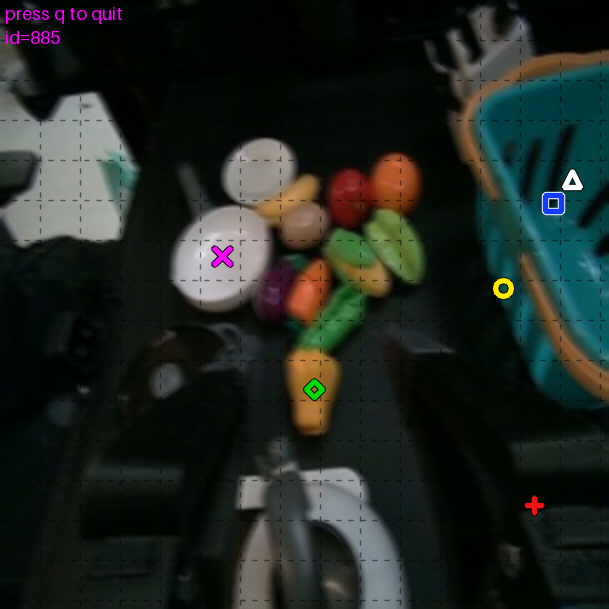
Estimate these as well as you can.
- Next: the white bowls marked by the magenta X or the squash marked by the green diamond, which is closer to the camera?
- Closer: the squash
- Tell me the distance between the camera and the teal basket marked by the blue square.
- The depth is 41.5 centimeters.
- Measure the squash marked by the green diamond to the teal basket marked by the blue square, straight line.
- My estimate is 31.2 centimeters.
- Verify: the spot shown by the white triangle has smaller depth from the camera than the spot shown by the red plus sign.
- no
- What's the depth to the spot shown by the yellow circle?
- It's roughly 37.4 centimeters from the lens.
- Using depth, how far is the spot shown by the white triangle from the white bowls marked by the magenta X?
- About 39.8 centimeters.
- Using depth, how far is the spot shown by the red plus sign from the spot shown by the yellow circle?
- About 34.2 centimeters apart.
